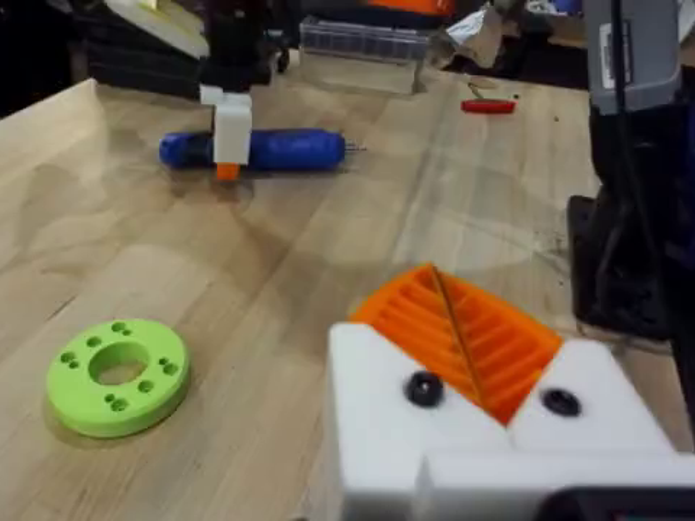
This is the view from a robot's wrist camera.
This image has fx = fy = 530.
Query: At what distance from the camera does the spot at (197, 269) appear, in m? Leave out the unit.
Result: 0.449
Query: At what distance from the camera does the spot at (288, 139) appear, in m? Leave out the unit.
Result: 0.578
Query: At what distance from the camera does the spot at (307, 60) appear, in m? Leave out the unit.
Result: 0.830
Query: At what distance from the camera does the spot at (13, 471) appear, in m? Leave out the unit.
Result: 0.289
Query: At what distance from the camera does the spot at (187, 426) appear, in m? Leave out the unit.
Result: 0.325
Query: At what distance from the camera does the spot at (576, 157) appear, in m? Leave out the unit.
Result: 0.697
